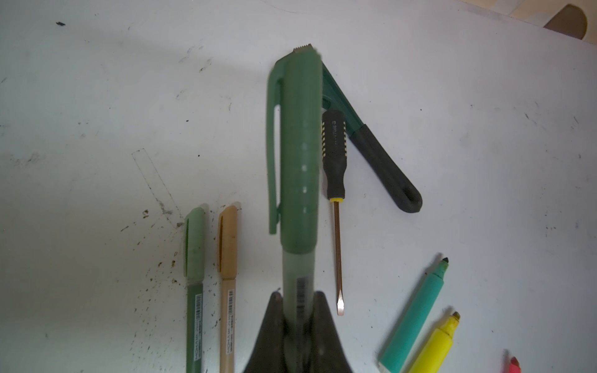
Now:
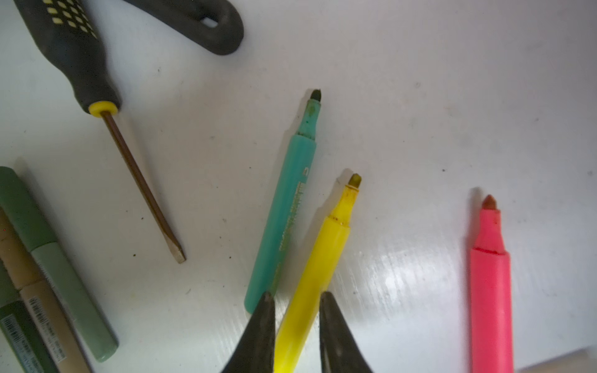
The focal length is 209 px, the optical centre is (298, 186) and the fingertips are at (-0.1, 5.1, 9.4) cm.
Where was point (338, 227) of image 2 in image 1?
[447, 339]
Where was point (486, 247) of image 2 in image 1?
out of view
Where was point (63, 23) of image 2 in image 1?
[343, 154]
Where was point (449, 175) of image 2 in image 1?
[495, 335]
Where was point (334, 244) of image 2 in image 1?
[443, 348]
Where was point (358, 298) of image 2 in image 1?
out of view
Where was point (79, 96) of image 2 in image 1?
[328, 191]
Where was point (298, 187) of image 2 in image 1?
[433, 306]
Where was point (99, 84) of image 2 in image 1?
[341, 187]
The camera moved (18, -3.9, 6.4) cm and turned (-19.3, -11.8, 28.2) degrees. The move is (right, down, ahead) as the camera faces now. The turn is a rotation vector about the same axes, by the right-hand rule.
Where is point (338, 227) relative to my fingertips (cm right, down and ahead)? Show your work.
Match in image 1: (447, 339)
Lens distortion: small
Corrected for the turn = (447, 339) rotated by (19.3, 11.8, -28.2) degrees = (544, 172)
Disparity in x = 544 - 338 = 206 px
Pixels from centre = 544 - 298 = 246 px
Depth = (focal length · move right - pixels from centre · move ahead) / disparity = (209 · 18 - 246 · 6.4) / 206 = (3762 - 1574.4) / 206 = 2187.6 / 206 = 10.6 cm
Right of the camera = (x - centre x) · depth / focal length = (338 - 298) · 10.6 / 209 = 2.0 cm
Down from the camera = (y - centre y) · depth / focal length = (227 - 186) · 10.6 / 209 = 2.1 cm
From the fingertips = (right, down, depth) - fingertips = (2.0, 2.1, 10.6) - (-0.1, 5.1, 9.4) = (2.1, -3.0, 1.2) cm
Between the fingers? no
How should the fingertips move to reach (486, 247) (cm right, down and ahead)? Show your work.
Match in image 1: out of view, so can't triangulate
Depth ≈ 10.1 cm
Right of the camera = (x - centre x) · depth / focal length = (486 - 298) · 10.1 / 209 = 9.1 cm
Down from the camera = (y - centre y) · depth / focal length = (247 - 186) · 10.1 / 209 = 2.9 cm
From the fingertips = (right, down, depth) - fingertips = (9.1, 2.9, 10.1) - (-0.1, 5.1, 9.4) = (9.2, -2.2, 0.7) cm
Between the fingers? no
